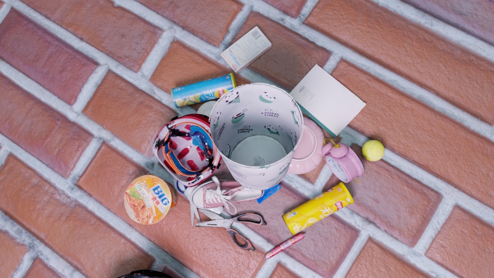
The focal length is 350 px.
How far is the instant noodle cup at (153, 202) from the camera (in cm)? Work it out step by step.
Edges: (123, 199), (177, 198)
Real size ≈ 16.9 cm
Apparent size = √((177 − 123)² + (199 − 198)²) = 54 px
Depth = focal length × real size / apparent size = 350 × 16.9 / 54 = 109.5 cm
